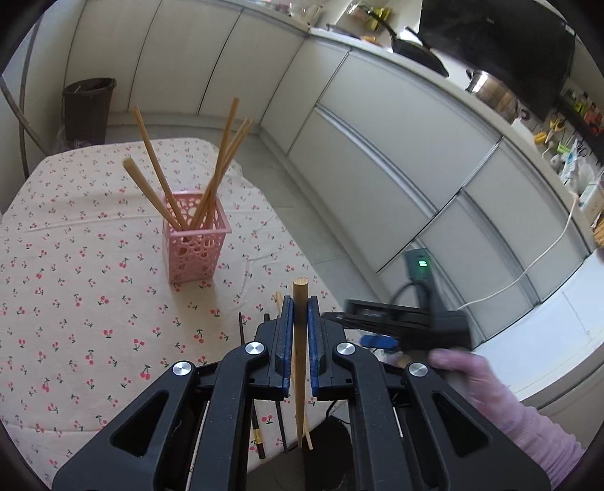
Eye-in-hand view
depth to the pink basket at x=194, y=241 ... 24 cm
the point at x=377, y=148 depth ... 75 cm
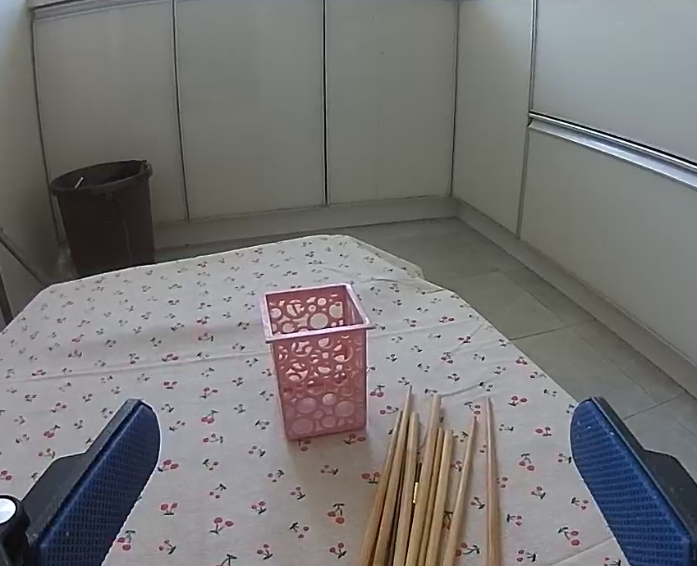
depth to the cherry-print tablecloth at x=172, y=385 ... 46 cm
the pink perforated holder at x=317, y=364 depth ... 37 cm
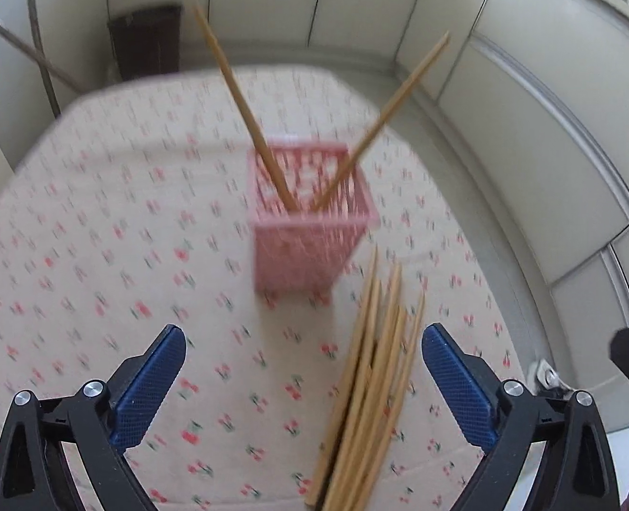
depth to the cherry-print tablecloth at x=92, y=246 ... 22 cm
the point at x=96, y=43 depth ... 57 cm
